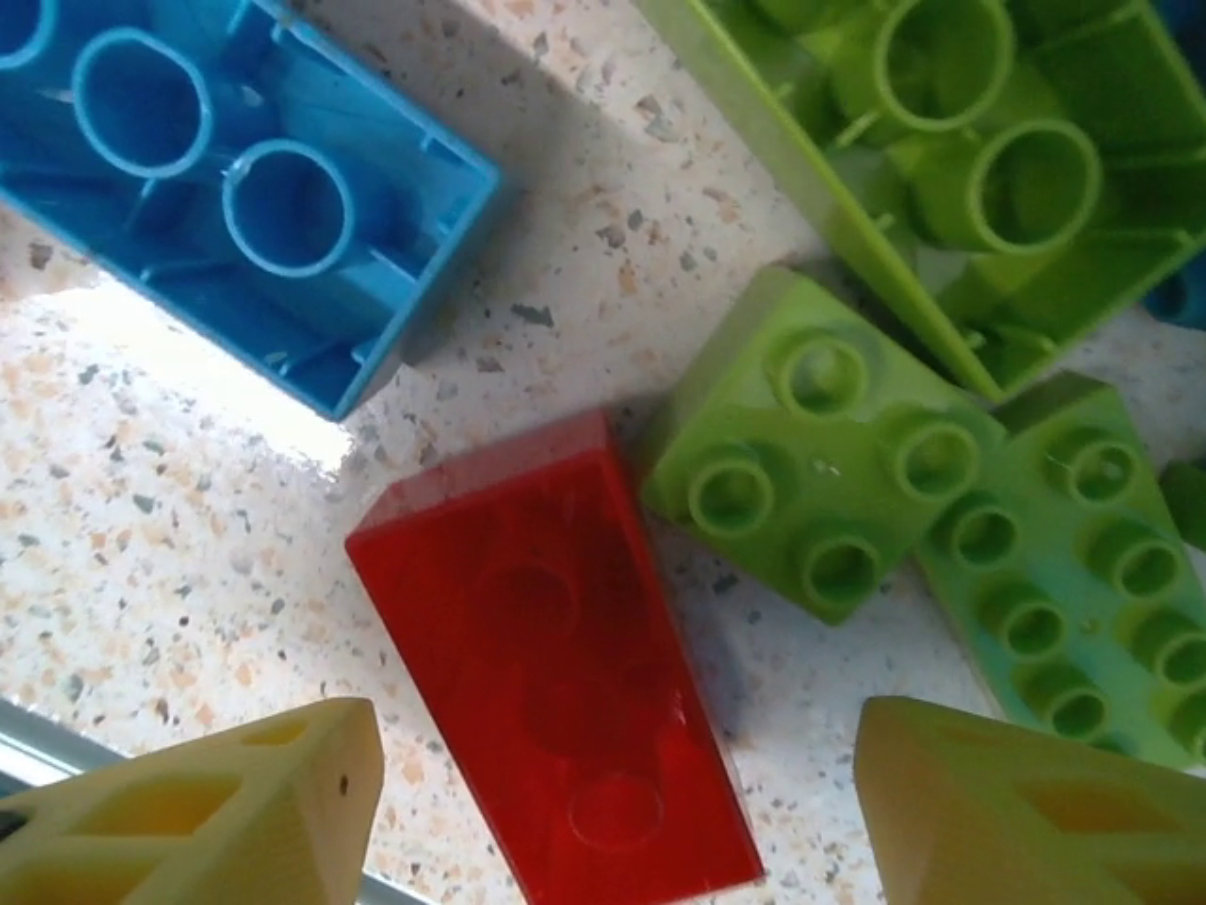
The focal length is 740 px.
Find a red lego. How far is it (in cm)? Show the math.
Position in the image: (504, 564)
Endpoints: (439, 725), (679, 642)
Size in pixels = √((679 − 439)² + (725 − 642)²) = 254 px
Real size ≈ 3.2 cm
Depth = focal length × real size / size in pixels = 740 × 3.2 / 254 = 9.3 cm
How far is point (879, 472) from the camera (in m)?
0.085
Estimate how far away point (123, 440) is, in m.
0.103
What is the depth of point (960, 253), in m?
0.088
